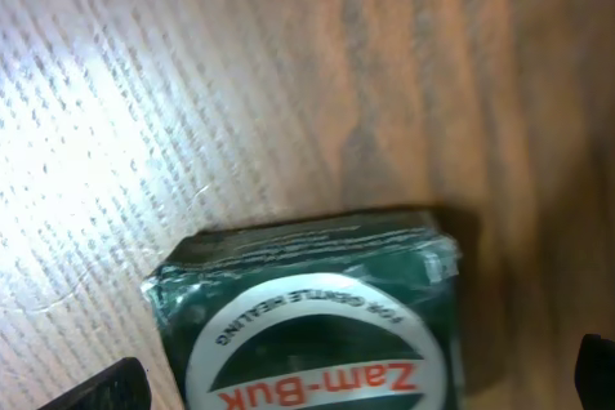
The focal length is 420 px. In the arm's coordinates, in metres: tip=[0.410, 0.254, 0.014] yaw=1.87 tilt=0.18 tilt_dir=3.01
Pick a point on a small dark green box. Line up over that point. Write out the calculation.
Small dark green box: pixel (315, 337)
Where the gripper would land: (348, 383)
Offset right in the image ~ -0.008 m
Offset up in the image ~ 0.013 m
Image right, in the arm's axes = (cos(yaw), sin(yaw)) = (cos(1.87), sin(1.87)) = (-0.295, 0.956)
Image up, in the arm's axes = (-sin(yaw), cos(yaw)) = (-0.956, -0.295)
Move = offset right * image right + offset up * image up = -0.008 * (-0.295, 0.956) + 0.013 * (-0.956, -0.295) = (-0.010, -0.011) m
Target = tip + move = (0.410, 0.254) + (-0.010, -0.011) = (0.400, 0.243) m
Distance to move = sqrt((-0.010)**2 + (-0.011)**2) = 0.015 m
Lined up to begin with (within 0.02 m)? 0.015 < 0.02, so yes
